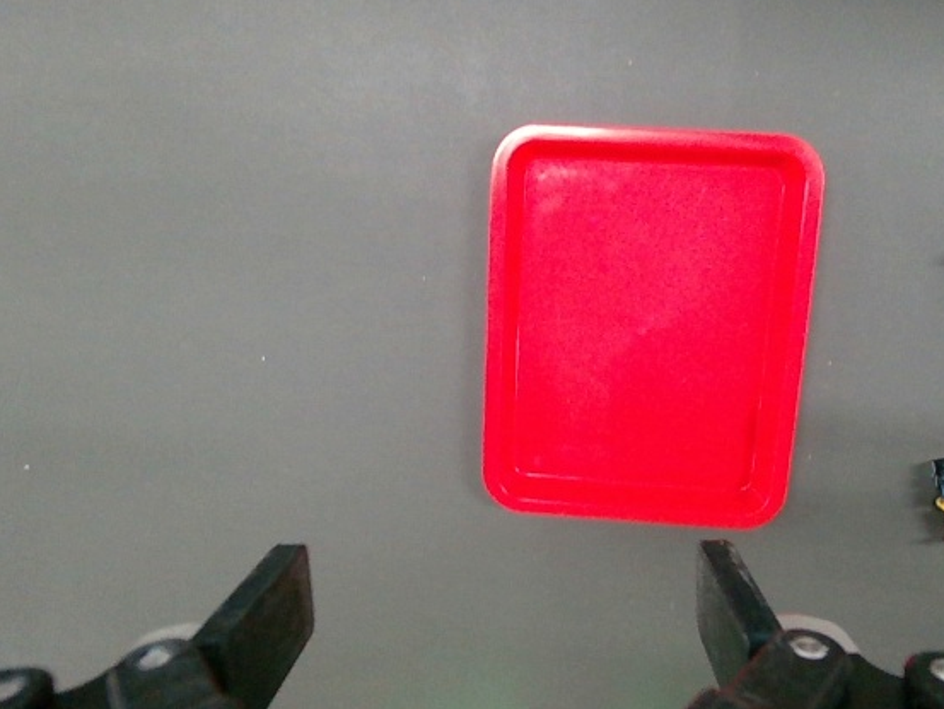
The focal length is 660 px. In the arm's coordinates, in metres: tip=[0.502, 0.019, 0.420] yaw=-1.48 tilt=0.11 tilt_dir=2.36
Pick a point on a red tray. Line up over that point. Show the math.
Red tray: at (654, 250)
Where the gripper would land: (578, 328)
Offset right in the image ≈ 0.066 m
Offset up in the image ≈ 0.067 m
Image right, in the arm's axes = (cos(yaw), sin(yaw)) = (cos(-1.48), sin(-1.48)) = (0.091, -0.996)
Image up, in the arm's axes = (-sin(yaw), cos(yaw)) = (0.996, 0.091)
Move = offset right × image right + offset up × image up = 0.066 × (0.091, -0.996) + 0.067 × (0.996, 0.091) = (0.073, -0.060) m
New position = tip + move = (0.502, 0.019) + (0.073, -0.060) = (0.575, -0.041) m
Distance to move = √(0.073² + (-0.060)²) = 0.094 m
Lined up to begin with (within 0.02 m)? 0.094 ≥ 0.02, so no
